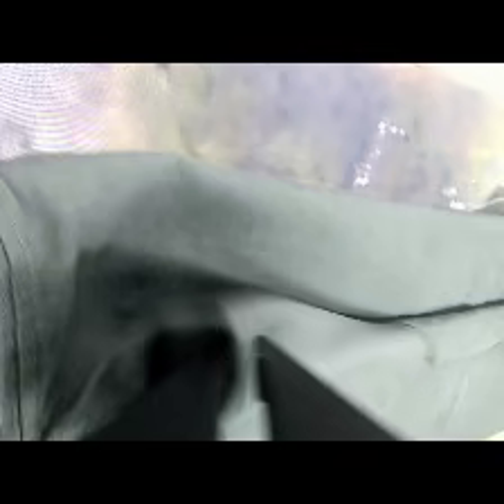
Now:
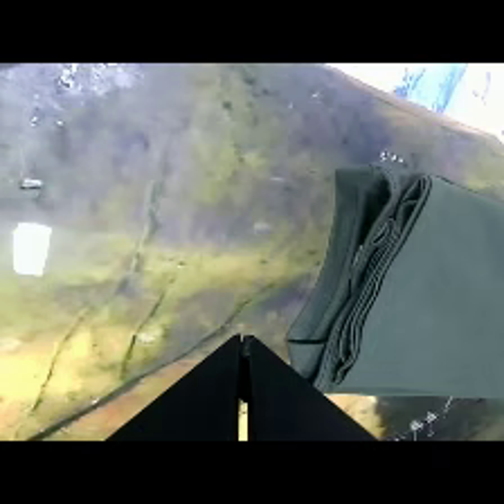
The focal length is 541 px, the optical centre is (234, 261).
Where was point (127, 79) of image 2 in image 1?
out of view
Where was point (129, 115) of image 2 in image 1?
out of view
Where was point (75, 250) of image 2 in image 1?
out of view
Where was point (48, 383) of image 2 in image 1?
out of view
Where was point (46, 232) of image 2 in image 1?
out of view
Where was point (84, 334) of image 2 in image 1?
out of view
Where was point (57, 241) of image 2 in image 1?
out of view
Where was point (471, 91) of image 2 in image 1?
out of view
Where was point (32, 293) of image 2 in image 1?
out of view
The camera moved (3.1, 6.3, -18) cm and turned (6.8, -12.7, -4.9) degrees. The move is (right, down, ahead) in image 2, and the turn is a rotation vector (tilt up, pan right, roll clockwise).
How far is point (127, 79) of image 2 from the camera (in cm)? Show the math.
In image 1: out of view, so can't triangulate
Estimated depth ≈ 37.9 cm
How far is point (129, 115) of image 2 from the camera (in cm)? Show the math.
In image 1: out of view, so can't triangulate
Estimated depth ≈ 38.5 cm
